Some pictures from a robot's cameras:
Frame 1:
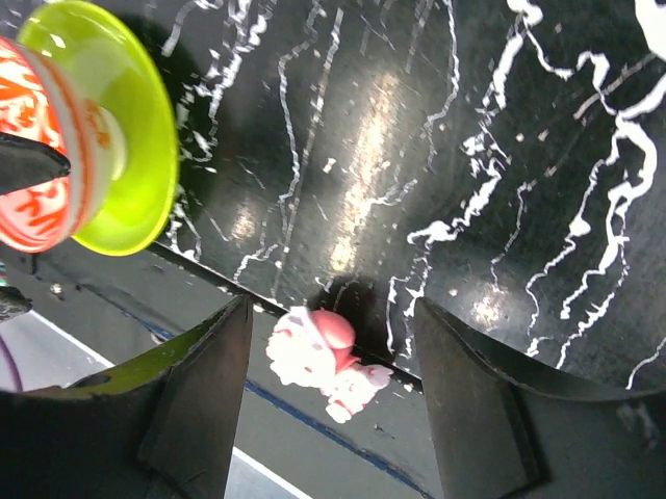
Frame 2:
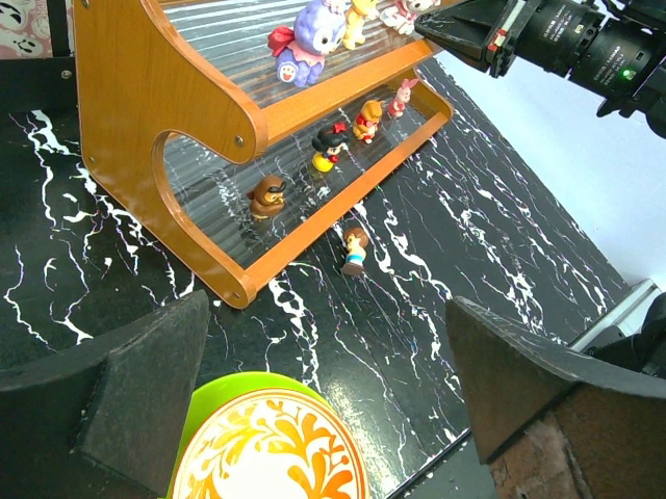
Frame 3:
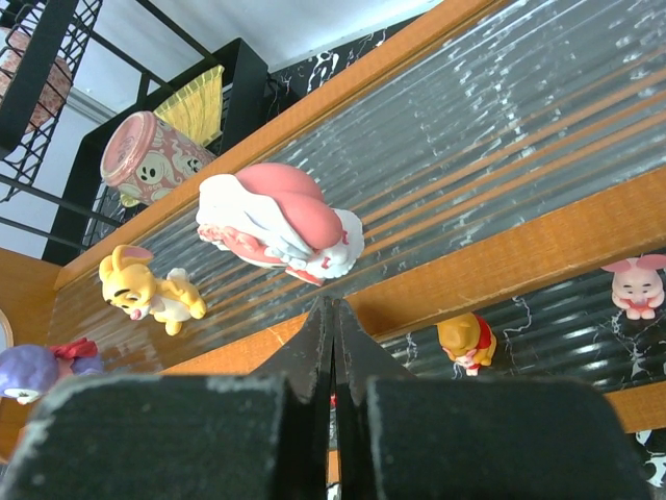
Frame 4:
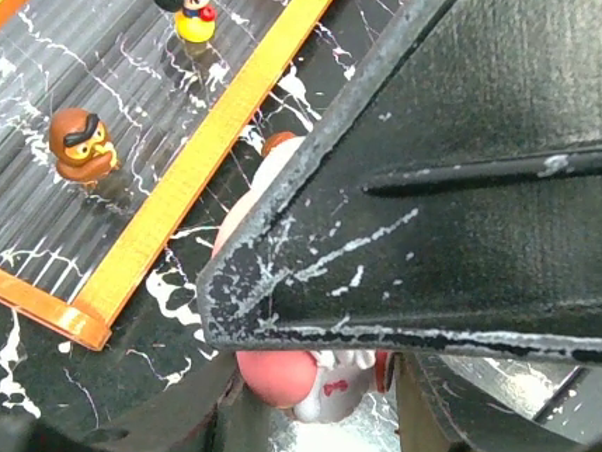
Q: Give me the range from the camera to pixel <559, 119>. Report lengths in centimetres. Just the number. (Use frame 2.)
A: 72.2
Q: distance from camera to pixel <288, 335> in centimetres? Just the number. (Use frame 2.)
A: 35.0
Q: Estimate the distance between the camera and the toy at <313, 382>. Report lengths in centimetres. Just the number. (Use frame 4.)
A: 11.2
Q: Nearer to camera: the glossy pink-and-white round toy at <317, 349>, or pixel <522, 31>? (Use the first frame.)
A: pixel <522, 31>
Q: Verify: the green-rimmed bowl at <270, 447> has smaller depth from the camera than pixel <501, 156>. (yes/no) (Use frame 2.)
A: yes
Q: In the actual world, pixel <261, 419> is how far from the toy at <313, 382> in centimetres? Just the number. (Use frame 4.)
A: 1.4
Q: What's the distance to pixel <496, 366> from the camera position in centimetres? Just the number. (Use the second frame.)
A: 10.5
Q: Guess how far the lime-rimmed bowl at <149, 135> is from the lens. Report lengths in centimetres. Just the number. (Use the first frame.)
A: 24.6
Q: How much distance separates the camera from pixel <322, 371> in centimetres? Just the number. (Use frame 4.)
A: 11.4
